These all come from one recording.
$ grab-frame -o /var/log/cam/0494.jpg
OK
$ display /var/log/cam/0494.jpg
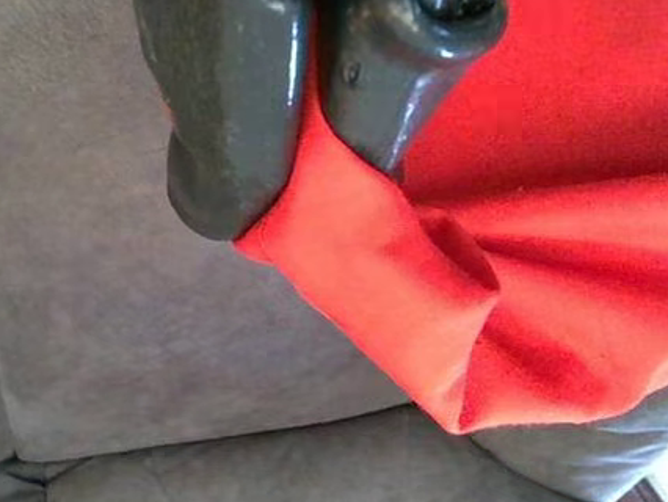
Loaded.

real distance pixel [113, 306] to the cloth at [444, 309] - 42 cm
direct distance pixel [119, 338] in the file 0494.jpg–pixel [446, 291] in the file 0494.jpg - 45 cm
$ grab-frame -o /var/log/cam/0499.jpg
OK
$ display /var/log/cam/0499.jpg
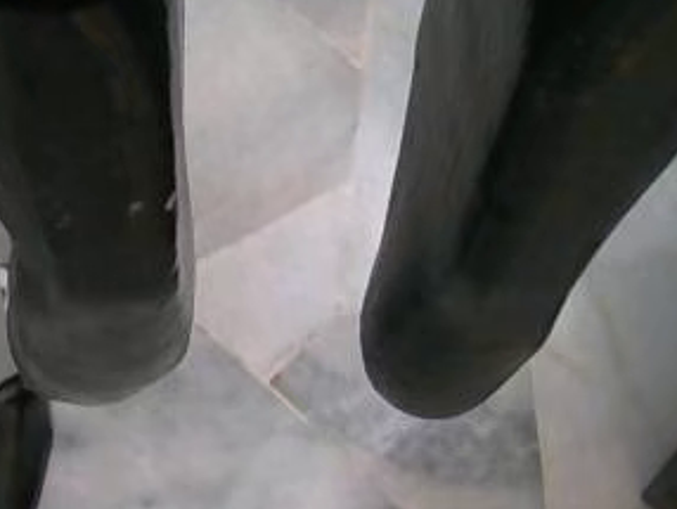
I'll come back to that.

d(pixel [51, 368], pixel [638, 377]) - 64 cm
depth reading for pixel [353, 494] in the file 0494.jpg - 67 cm
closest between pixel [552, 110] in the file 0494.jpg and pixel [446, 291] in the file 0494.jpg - pixel [446, 291] in the file 0494.jpg
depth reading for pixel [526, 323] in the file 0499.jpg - 8 cm
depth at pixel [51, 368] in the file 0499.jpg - 9 cm
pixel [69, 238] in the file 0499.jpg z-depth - 7 cm
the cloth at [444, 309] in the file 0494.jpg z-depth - 7 cm
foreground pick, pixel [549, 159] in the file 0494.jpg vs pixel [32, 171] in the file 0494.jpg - pixel [549, 159] in the file 0494.jpg
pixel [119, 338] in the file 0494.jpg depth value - 48 cm
